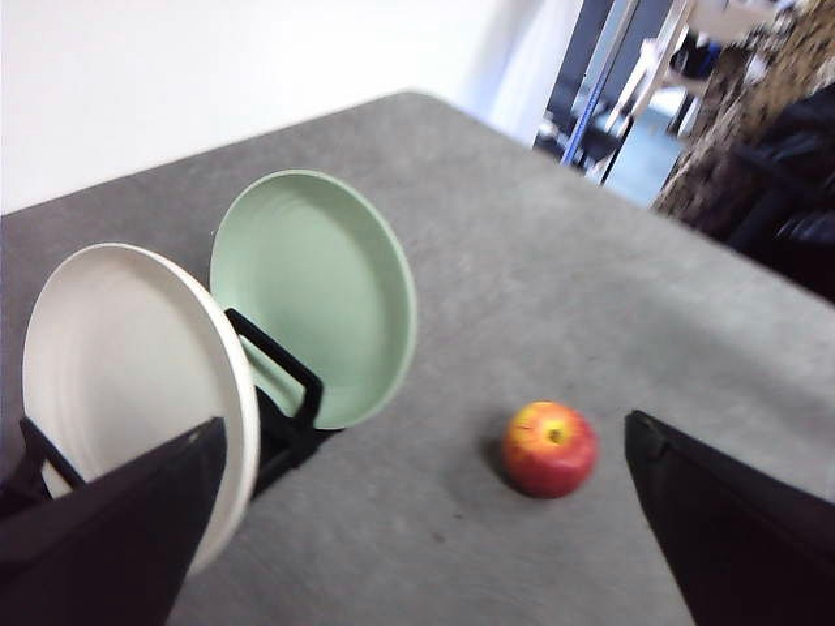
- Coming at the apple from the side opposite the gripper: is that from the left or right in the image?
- Right.
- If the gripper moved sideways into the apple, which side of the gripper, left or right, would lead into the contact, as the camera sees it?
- Right.
